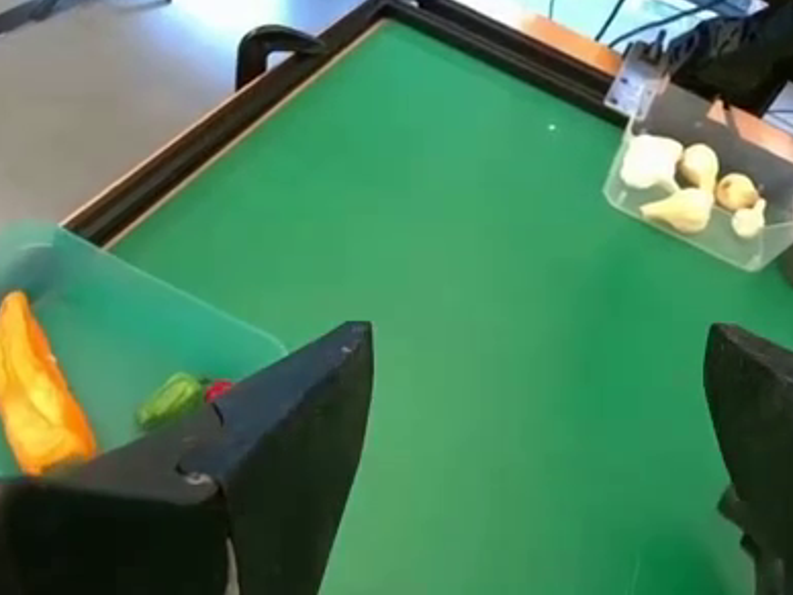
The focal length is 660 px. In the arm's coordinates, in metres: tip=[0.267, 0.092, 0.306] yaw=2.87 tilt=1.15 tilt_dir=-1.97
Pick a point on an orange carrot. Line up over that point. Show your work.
Orange carrot: at (33, 389)
Going straight down, the gripper lands: below the image
Offset right in the image ≈ -0.187 m
Offset up in the image ≈ 0.132 m
Image right, in the arm's axes = (cos(yaw), sin(yaw)) = (cos(2.87), sin(2.87)) = (-0.963, 0.268)
Image up, in the arm's axes = (-sin(yaw), cos(yaw)) = (-0.268, -0.963)
Move = offset right × image right + offset up × image up = -0.187 × (-0.963, 0.268) + 0.132 × (-0.268, -0.963) = (0.145, -0.177) m
New position = tip + move = (0.267, 0.092) + (0.145, -0.177) = (0.412, -0.085) m
Length of the move = √(0.145² + (-0.177)²) = 0.229 m
Lined up already (within 0.02 m)? 0.229 ≥ 0.02, so no
